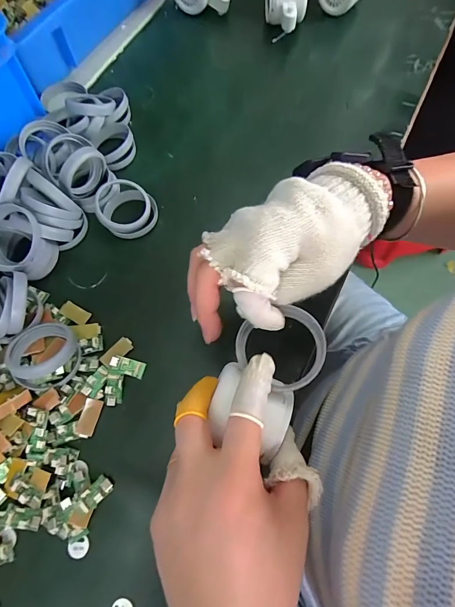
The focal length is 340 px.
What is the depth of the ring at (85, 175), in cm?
36.8
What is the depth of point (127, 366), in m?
0.322
